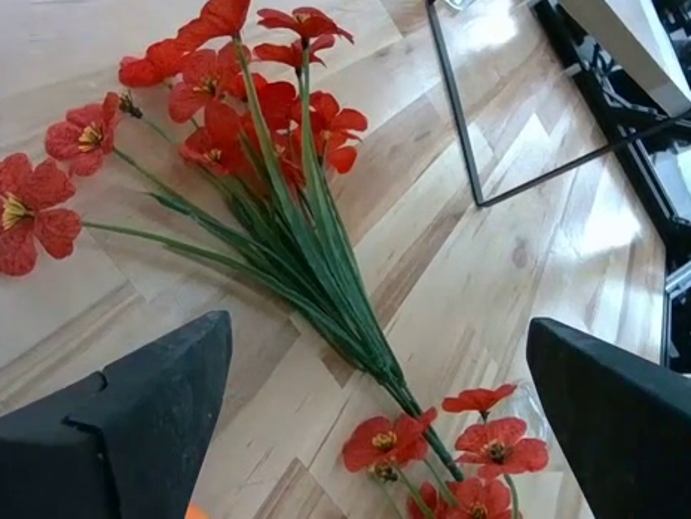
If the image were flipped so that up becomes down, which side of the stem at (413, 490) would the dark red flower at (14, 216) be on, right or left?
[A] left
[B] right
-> [A]
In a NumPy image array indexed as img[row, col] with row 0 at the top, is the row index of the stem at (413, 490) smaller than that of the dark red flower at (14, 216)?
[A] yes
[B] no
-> [B]
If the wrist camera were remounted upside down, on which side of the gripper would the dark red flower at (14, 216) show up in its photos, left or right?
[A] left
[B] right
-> [B]
